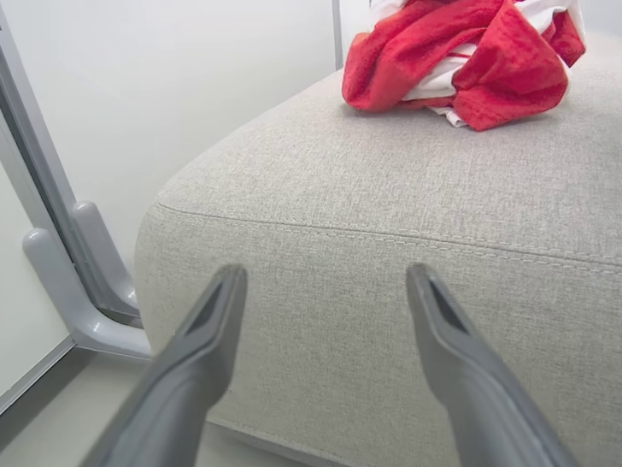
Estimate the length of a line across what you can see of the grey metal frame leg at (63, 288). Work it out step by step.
Real span ~ 19.8 cm
Endpoints: (22, 244), (125, 355)
Span in pixels = sqrt((125 - 22)**2 + (355 - 244)**2) = 151 px
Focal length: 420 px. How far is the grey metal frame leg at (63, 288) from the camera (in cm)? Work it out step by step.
Distance = focal length * real span / span in pixels = 420 * 19.8 / 151 = 55.1 cm
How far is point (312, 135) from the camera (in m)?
0.37
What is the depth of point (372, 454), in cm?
33.8
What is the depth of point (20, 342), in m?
0.53
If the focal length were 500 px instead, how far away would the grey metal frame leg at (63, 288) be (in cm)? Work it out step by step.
Distance = focal length * real span / span in pixels = 500 * 19.8 / 151 = 65.6 cm
